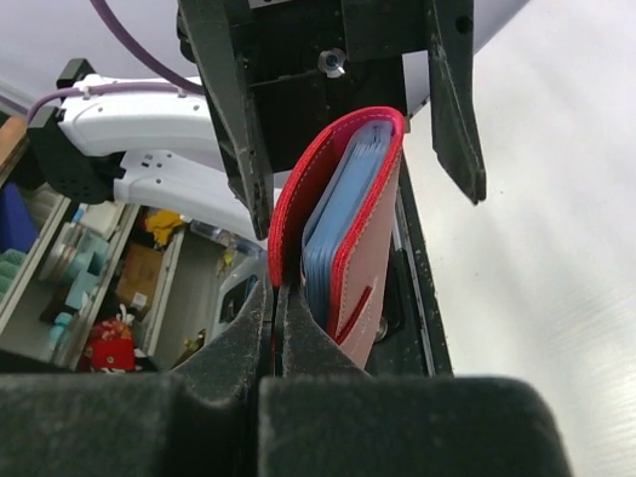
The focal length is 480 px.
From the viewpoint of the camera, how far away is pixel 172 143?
0.41m

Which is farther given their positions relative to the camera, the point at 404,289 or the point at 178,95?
the point at 404,289

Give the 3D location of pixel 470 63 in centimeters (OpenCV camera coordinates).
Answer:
(6.6, -7.6, 20.6)

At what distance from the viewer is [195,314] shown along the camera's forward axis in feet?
9.35

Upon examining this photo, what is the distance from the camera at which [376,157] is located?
15.0cm

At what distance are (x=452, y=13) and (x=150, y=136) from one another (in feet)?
0.94

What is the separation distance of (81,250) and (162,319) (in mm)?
549

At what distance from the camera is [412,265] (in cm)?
57.1

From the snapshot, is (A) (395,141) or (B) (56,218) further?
(B) (56,218)

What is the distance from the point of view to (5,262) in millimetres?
2096

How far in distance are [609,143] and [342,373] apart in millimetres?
434

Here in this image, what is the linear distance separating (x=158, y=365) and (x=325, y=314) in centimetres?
253.3

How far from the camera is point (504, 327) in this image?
1.407 ft

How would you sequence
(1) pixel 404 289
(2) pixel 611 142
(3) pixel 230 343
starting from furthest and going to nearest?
(1) pixel 404 289 → (2) pixel 611 142 → (3) pixel 230 343

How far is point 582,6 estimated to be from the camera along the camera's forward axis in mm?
513

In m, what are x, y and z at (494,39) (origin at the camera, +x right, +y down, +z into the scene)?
(0.232, -0.261, 0.621)

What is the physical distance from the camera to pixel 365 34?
23.3 centimetres
